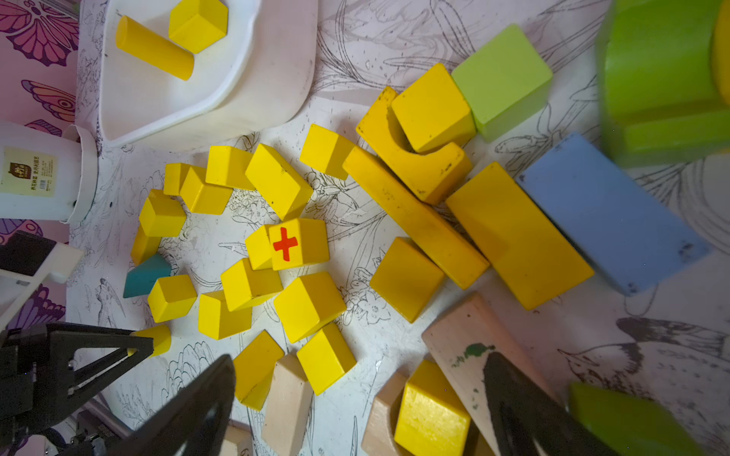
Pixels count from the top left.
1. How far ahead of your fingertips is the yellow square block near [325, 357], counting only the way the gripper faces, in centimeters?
It's 5.2 cm.
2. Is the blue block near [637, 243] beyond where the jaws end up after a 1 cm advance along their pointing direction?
yes
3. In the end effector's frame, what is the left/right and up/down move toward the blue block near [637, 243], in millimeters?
The in-plane displacement from the gripper axis to the blue block near [637, 243] amounts to 107 mm right and 37 mm up.
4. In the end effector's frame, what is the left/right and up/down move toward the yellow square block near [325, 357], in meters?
It's 0.022 m left and 0.061 m down in the gripper's frame.
